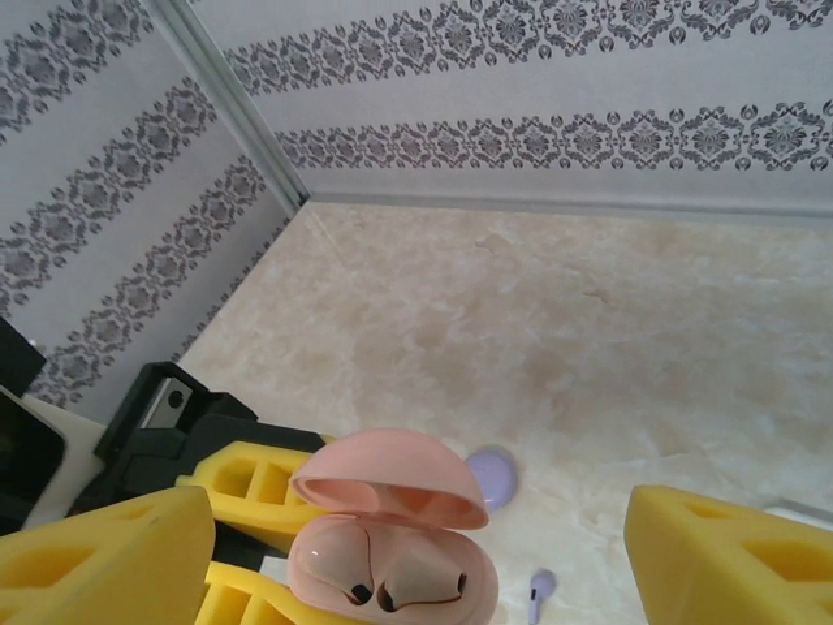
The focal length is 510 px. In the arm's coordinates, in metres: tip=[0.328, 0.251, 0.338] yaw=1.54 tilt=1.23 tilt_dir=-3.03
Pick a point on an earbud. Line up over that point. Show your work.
Earbud: at (336, 559)
Going straight down, the gripper lands at: (462, 555)
Offset right in the picture ≈ -0.027 m
Offset up in the picture ≈ -0.001 m
Picture right, in the arm's axes = (cos(yaw), sin(yaw)) = (cos(1.54), sin(1.54)) = (0.031, 1.000)
Picture up, in the arm's axes = (-sin(yaw), cos(yaw)) = (-1.000, 0.031)
Move = offset right × picture right + offset up × picture up = -0.027 × (0.031, 1.000) + (-0.001) × (-1.000, 0.031) = (0.000, -0.027) m
New position = tip + move = (0.328, 0.251) + (0.000, -0.027) = (0.328, 0.224) m
Length of the move = √(0.000² + (-0.027)²) = 0.027 m
Lined up before moving (within 0.02 m)? 0.027 ≥ 0.02, so no
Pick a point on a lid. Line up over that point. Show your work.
Lid: at (385, 472)
Going straight down, the gripper lands at: (462, 555)
Offset right in the picture ≈ -0.010 m
Offset up in the picture ≈ 0.013 m
Picture right, in the arm's axes = (cos(yaw), sin(yaw)) = (cos(1.54), sin(1.54)) = (0.031, 1.000)
Picture up, in the arm's axes = (-sin(yaw), cos(yaw)) = (-1.000, 0.031)
Move = offset right × picture right + offset up × picture up = -0.010 × (0.031, 1.000) + 0.013 × (-1.000, 0.031) = (-0.013, -0.010) m
New position = tip + move = (0.328, 0.251) + (-0.013, -0.010) = (0.315, 0.241) m
Length of the move = √((-0.013)² + (-0.010)²) = 0.016 m
Lined up before moving (within 0.02 m)? 0.016 < 0.02, so yes
